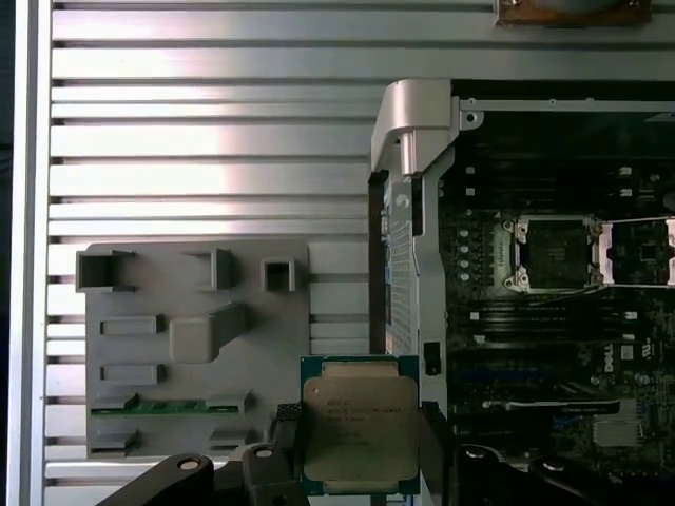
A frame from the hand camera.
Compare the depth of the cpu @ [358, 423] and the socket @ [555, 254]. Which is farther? The socket
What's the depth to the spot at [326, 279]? 420 mm
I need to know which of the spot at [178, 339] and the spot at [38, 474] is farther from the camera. The spot at [38, 474]
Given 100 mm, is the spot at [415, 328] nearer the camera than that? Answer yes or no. No
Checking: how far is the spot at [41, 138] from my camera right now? 419 mm
